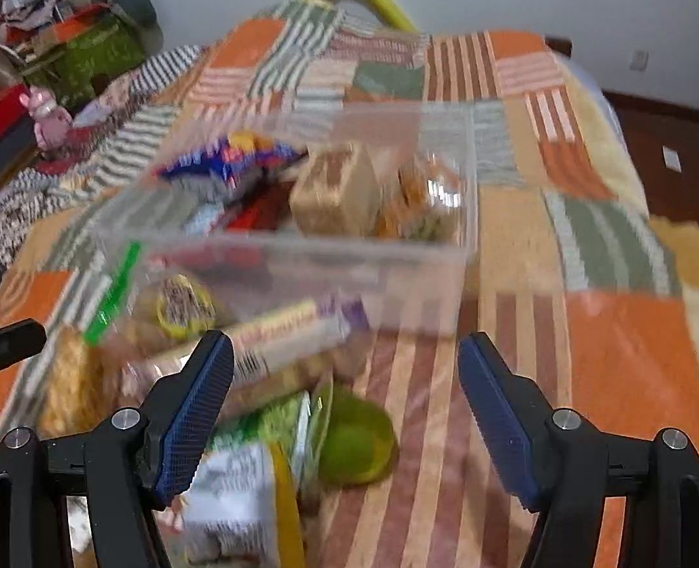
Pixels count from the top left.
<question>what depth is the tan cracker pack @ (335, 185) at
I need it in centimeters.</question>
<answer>24.9 cm</answer>
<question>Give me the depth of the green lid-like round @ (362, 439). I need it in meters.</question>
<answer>0.181 m</answer>
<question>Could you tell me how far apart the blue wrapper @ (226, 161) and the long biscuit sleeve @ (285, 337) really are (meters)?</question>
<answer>0.151 m</answer>
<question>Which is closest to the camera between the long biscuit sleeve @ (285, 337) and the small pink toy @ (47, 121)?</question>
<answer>the long biscuit sleeve</answer>
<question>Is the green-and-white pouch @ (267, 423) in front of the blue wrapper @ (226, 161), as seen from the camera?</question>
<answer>yes</answer>
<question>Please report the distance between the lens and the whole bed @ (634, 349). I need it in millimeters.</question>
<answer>192 mm</answer>
